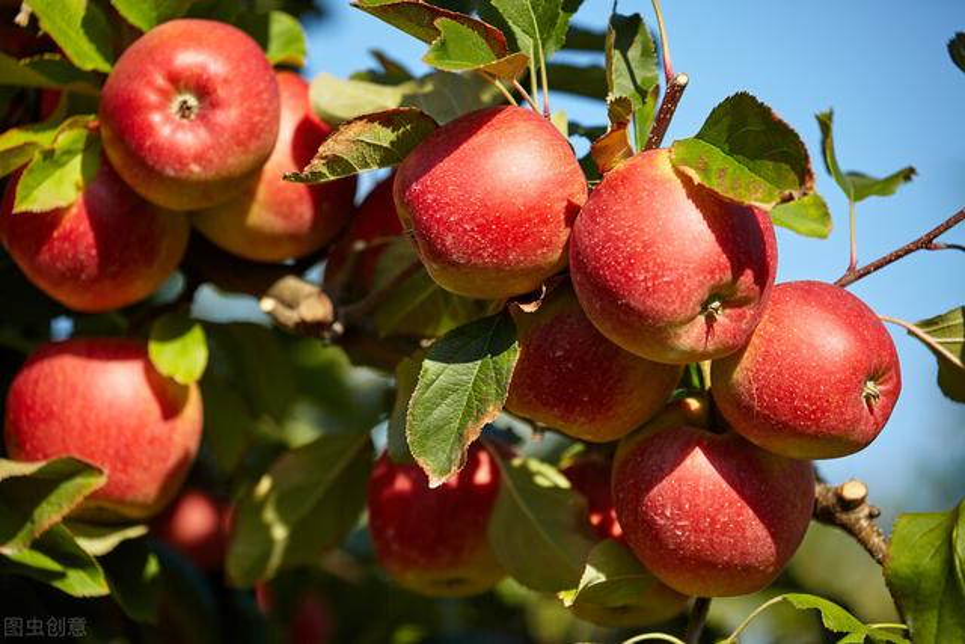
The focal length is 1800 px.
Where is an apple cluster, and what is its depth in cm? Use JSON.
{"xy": [632, 356], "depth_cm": 67.3}
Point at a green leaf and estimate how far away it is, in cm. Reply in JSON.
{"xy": [460, 392], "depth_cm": 65.9}
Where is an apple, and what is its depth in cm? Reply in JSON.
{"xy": [670, 263], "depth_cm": 61.6}
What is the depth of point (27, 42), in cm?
85.4
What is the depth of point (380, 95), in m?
0.813
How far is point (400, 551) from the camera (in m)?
0.852
